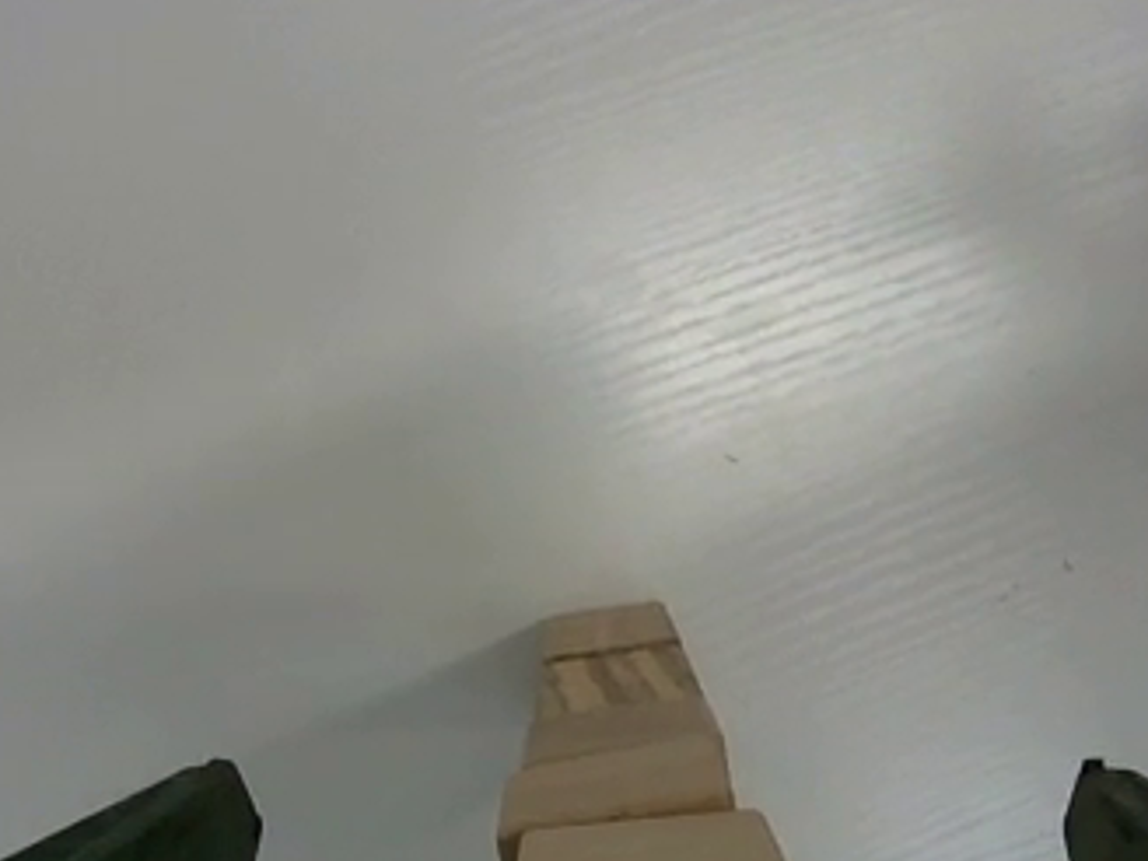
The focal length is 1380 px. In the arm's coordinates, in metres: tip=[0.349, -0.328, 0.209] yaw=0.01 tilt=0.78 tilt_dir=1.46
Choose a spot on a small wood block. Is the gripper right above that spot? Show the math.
Small wood block: pixel (600, 628)
Going straight down, the gripper lands at: (621, 704)
Error right in the picture ≈ 0.001 m
Error up in the picture ≈ 0.001 m
Picture right, in the arm's axes = (cos(yaw), sin(yaw)) = (cos(0.01), sin(0.01)) = (1.000, 0.010)
Picture up, in the arm's axes = (-sin(yaw), cos(yaw)) = (-0.010, 1.000)
Move = error right × picture right + error up × picture up = 0.001 × (1.000, 0.010) + 0.001 × (-0.010, 1.000) = (0.001, 0.001) m
New position = tip + move = (0.349, -0.328) + (0.001, 0.001) = (0.350, -0.327) m
Length of the move = √(0.001² + 0.001²) = 0.001 m
Lined up (within 0.02 m)? 0.001 < 0.02, so yes
